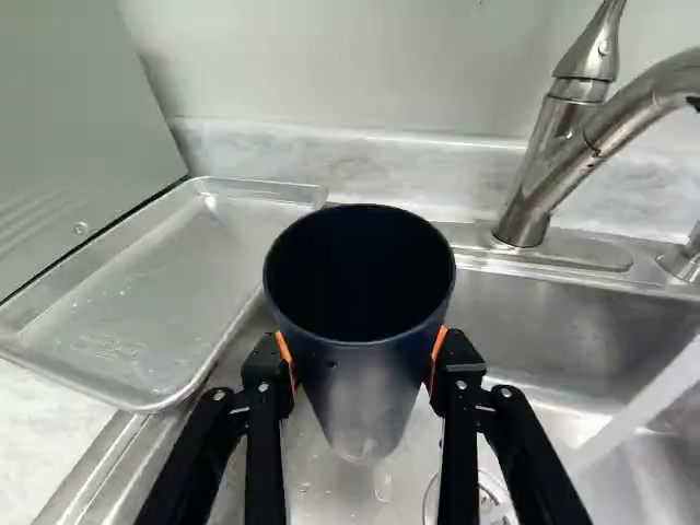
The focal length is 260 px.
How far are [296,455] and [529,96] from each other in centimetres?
50.7

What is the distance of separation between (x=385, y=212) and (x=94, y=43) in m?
0.36

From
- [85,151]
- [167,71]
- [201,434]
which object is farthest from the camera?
[167,71]

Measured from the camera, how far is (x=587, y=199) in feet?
1.04

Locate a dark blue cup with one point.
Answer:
(366, 334)

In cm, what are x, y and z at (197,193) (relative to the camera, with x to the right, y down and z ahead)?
(-25.0, -12.2, 39.2)

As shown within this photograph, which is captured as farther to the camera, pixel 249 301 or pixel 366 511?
pixel 366 511

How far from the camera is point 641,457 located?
0.29 metres

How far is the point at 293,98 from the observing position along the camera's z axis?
34.6 cm

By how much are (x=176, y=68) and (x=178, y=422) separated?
1.469ft

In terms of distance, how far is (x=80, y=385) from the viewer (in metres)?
0.17

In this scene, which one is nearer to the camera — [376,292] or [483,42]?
[376,292]

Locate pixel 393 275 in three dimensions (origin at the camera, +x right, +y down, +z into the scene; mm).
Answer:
(19, 1, 150)

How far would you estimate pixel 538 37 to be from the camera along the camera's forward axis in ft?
0.84

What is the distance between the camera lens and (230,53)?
325mm

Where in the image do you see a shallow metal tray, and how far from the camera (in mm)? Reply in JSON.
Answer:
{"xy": [154, 289], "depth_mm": 261}

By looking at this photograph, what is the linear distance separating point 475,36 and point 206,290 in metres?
0.39

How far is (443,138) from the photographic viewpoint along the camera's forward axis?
327mm

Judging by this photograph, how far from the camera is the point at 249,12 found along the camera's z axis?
29.3cm
